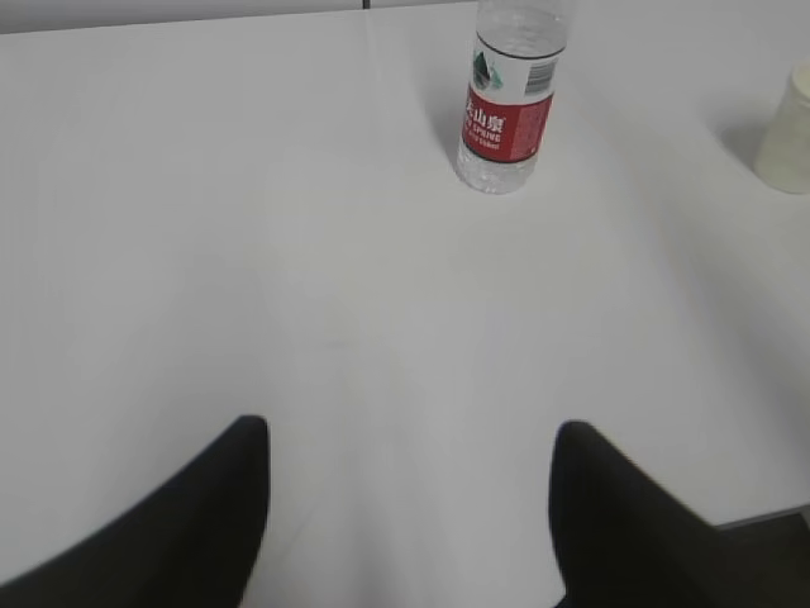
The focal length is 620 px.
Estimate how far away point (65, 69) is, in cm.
57.8
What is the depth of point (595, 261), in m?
0.446
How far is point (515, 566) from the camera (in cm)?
31.3
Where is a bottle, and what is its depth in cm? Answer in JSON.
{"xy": [522, 37], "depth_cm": 39.0}
